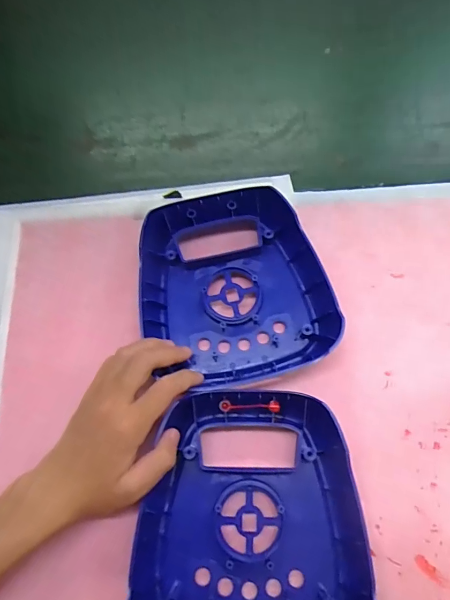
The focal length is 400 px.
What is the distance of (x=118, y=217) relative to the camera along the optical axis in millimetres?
416

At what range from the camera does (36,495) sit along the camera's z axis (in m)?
0.283

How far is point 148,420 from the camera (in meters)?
0.288

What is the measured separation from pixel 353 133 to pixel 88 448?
432 millimetres

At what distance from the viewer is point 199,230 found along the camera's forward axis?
0.389 m

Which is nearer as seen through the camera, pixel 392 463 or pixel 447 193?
pixel 392 463

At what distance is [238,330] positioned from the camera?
0.367m

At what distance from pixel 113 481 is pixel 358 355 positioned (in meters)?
0.231

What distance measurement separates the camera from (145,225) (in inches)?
14.27

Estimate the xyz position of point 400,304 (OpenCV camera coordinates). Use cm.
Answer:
(17.0, 0.4, 38.5)

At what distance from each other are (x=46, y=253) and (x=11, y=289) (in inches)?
2.14

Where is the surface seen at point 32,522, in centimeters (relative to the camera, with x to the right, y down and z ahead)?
(-13.3, 15.4, 27.6)

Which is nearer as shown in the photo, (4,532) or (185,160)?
(4,532)

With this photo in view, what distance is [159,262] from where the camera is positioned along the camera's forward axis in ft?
1.270

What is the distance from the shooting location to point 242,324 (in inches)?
14.45

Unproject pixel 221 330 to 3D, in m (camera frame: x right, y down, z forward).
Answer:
(-0.003, 0.028, 0.364)

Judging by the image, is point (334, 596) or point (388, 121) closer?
point (334, 596)

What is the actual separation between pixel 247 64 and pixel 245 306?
1.082ft

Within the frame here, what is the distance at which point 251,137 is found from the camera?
468 mm

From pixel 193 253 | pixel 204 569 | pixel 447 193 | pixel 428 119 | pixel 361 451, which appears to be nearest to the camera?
pixel 204 569

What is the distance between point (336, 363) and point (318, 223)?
0.466ft

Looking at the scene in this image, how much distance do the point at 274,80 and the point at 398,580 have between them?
1.741 ft

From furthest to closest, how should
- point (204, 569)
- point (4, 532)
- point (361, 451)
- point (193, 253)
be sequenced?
point (193, 253) → point (361, 451) → point (204, 569) → point (4, 532)
